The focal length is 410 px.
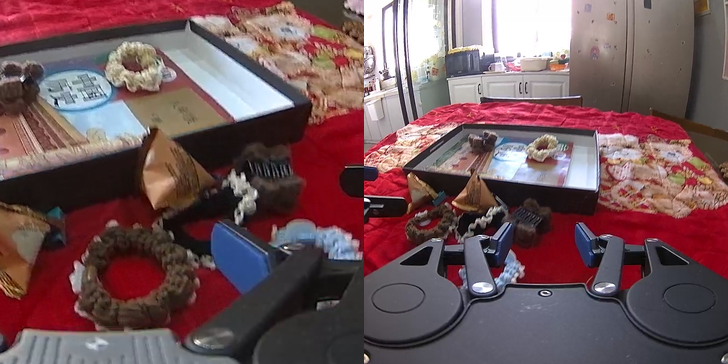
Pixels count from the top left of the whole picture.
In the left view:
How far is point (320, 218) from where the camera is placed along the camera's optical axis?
0.285 metres

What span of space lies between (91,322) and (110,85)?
0.813 feet

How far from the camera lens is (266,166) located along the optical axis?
0.288 meters

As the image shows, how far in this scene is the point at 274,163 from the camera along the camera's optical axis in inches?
11.43

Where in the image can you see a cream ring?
[135,64]

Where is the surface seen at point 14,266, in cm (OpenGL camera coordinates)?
(-9.4, -5.1, -21.4)

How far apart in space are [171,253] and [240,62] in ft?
0.807

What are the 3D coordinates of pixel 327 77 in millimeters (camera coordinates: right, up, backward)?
(184, 121, -466)

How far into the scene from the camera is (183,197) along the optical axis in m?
0.249

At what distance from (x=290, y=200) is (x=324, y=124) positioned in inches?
5.29

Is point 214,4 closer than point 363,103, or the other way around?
point 363,103

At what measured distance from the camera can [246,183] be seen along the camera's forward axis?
0.841ft

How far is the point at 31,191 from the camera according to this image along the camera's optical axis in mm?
237

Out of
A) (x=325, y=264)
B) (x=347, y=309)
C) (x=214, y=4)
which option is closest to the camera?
(x=347, y=309)

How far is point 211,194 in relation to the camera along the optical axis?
26.8 centimetres

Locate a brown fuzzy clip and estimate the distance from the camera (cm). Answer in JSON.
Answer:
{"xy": [7, 89], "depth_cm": 31.5}

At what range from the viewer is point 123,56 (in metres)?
0.396

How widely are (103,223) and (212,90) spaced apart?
7.80 inches

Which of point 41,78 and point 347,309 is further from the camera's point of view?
point 41,78
